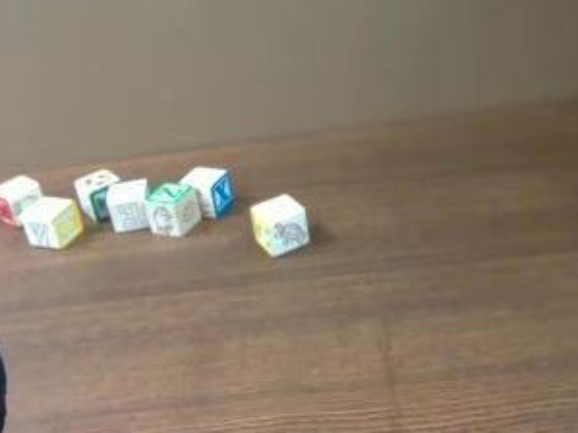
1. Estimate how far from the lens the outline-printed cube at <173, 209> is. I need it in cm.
The camera is 48.2 centimetres from the outline-printed cube at <173, 209>.
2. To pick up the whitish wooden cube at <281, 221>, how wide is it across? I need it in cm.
Something like 3.7 centimetres.
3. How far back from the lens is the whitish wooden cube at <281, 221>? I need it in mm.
Somewhere near 444 millimetres.
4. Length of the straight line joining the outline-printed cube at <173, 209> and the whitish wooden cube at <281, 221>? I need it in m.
0.093 metres
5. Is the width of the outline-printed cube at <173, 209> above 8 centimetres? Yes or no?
No.
